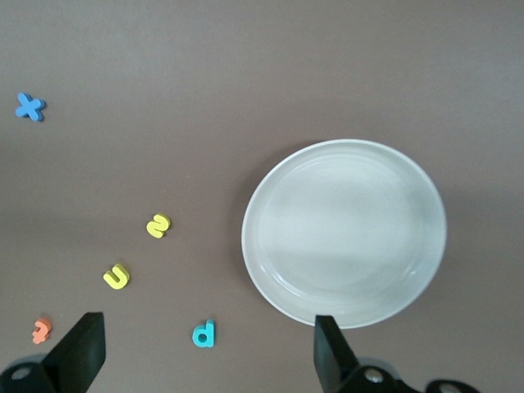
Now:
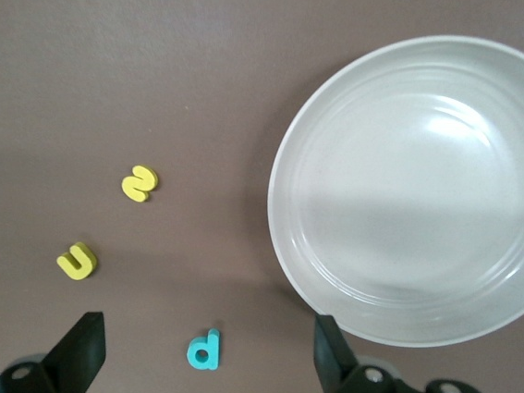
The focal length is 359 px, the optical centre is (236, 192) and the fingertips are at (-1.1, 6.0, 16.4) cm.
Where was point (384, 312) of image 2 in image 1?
[323, 306]
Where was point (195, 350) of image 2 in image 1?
[198, 334]
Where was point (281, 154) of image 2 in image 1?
[249, 211]
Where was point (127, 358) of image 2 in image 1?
[151, 340]
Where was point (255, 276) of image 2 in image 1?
[238, 284]
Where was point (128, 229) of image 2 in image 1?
[151, 255]
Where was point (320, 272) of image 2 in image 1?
[279, 281]
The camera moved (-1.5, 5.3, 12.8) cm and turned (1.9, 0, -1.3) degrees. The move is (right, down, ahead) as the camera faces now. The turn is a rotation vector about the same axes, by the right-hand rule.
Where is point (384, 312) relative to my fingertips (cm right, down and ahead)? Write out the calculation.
In image 1: (323, 306)
Lens distortion: small
Without the rotation = (323, 306) rotated by (-1.9, 0, 1.3) degrees = (321, 321)
Disparity in x = 321 - 384 = -63 px
Pixels from centre = 321 - 236 = 85 px
Depth = (focal length * move right - pixels from centre * move ahead) / disparity = (359 * (-1.5) - 85 * 12.8) / (-63) = (-538.5 - 1088) / (-63) = -1626.5 / (-63) = 25.8 cm
Right of the camera = (x - centre x) * depth / focal length = (384 - 236) * 25.8 / 359 = 10.6 cm
Down from the camera = (y - centre y) * depth / focal length = (312 - 192) * 25.8 / 359 = 8.6 cm
From the fingertips = (right, down, depth) - fingertips = (10.6, 8.6, 25.8) - (-1.1, 6.0, 16.4) = (11.7, 2.6, 9.4) cm
If I closed now, would that point be between the fingertips? no
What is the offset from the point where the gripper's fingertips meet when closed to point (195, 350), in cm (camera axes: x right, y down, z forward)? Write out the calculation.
In image 1: (198, 334)
Lens distortion: small
Without the rotation = (198, 334) rotated by (-1.9, 0, 1.3) degrees = (194, 347)
Disparity in y = 347 - 350 = -3 px, too small to triangulate
Depth by eye ≈ 27.7 cm
Right of the camera = (x - centre x) * depth / focal length = (195 - 236) * 27.7 / 359 = -3.2 cm
Down from the camera = (y - centre y) * depth / focal length = (350 - 192) * 27.7 / 359 = 12.2 cm
From the fingertips = (right, down, depth) - fingertips = (-3.2, 12.2, 27.7) - (-1.1, 6.0, 16.4) = (-2.1, 6.2, 11.3) cm
If I closed now, would that point be between the fingertips? no
